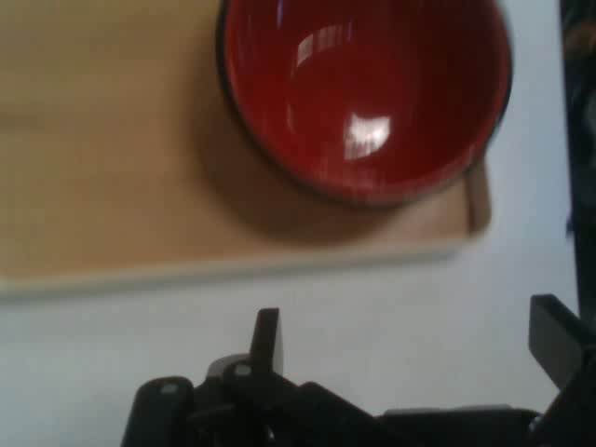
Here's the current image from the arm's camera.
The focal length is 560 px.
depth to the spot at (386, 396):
32.9 centimeters
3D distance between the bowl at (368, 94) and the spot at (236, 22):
9.0 centimeters
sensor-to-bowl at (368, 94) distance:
33.2 centimeters
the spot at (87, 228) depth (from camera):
32.3 centimeters
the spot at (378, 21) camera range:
33.2 centimeters
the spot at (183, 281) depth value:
32.6 centimeters
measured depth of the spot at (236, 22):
28.5 centimeters
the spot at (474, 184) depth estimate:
35.9 centimeters
